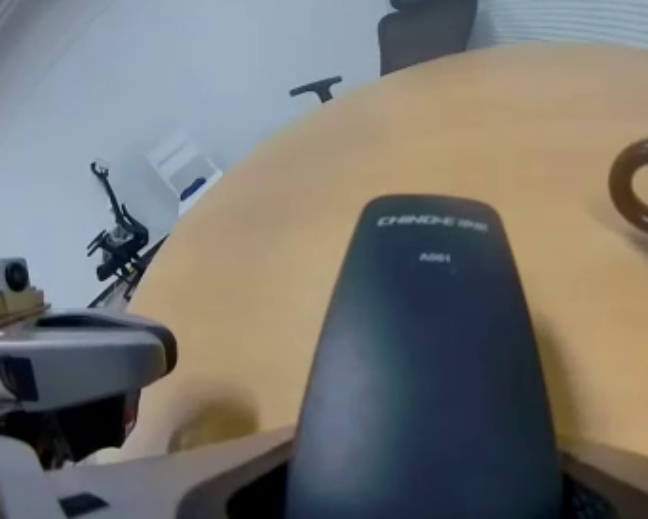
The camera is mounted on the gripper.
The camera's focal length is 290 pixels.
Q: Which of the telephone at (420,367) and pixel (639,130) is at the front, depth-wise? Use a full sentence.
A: Between pixel (639,130) and the telephone at (420,367), the nearer to the camera turns out to be the telephone at (420,367).
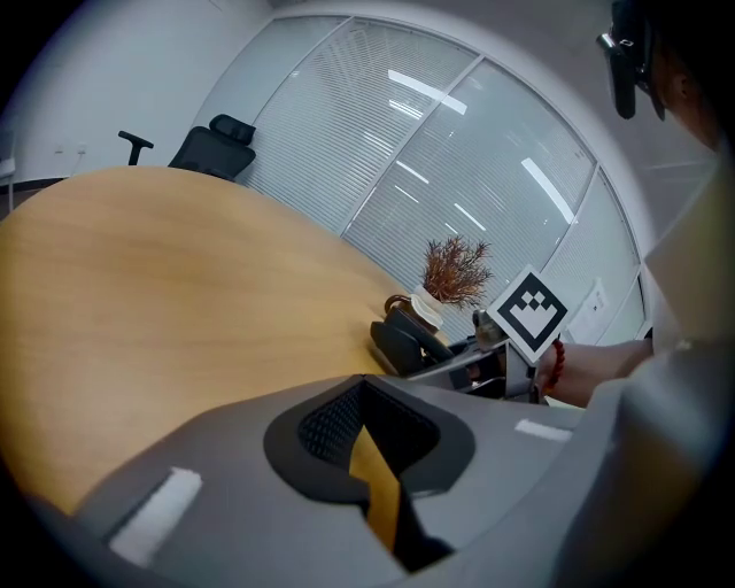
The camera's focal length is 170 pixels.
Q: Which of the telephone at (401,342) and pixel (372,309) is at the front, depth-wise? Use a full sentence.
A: Between pixel (372,309) and the telephone at (401,342), the nearer to the camera turns out to be the telephone at (401,342).
